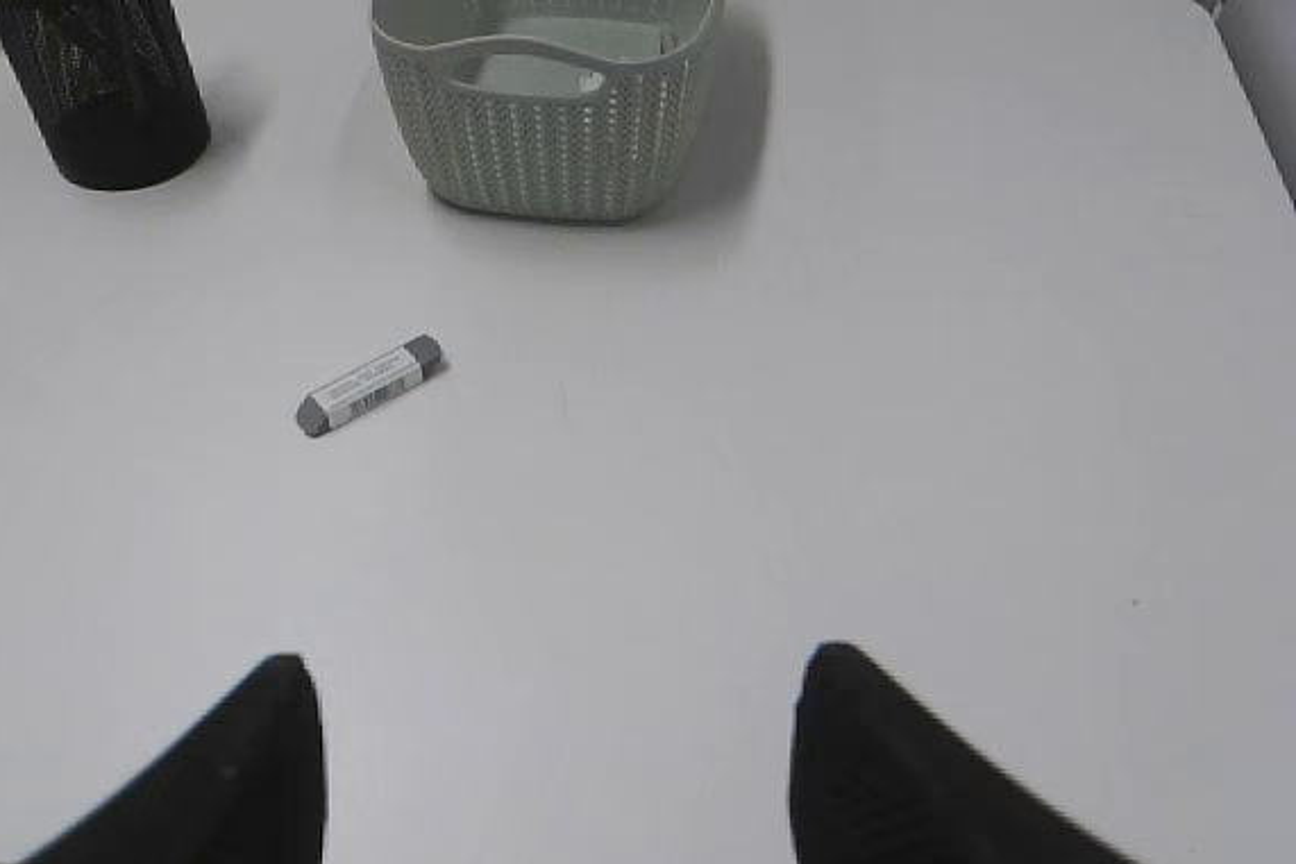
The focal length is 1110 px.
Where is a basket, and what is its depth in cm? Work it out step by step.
Position in the image: (536, 107)
Edge pixels: (393, 111), (702, 111)
Size in the image = 702 - 393 = 309 px
True size ≈ 13.5 cm
Distance from the camera = focal length · true size / size in the image = 1110 · 13.5 / 309 = 48.5 cm
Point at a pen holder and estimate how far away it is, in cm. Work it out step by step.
Position in the image: (103, 69)
Edge pixels: (30, 105), (186, 56)
Size in the image = √((186 - 30)² + (105 - 56)²) = 164 px
True size ≈ 7.3 cm
Distance from the camera = focal length · true size / size in the image = 1110 · 7.3 / 164 = 49.4 cm
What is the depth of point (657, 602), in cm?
38.8
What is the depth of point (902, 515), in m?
0.41
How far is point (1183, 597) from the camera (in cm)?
38.4
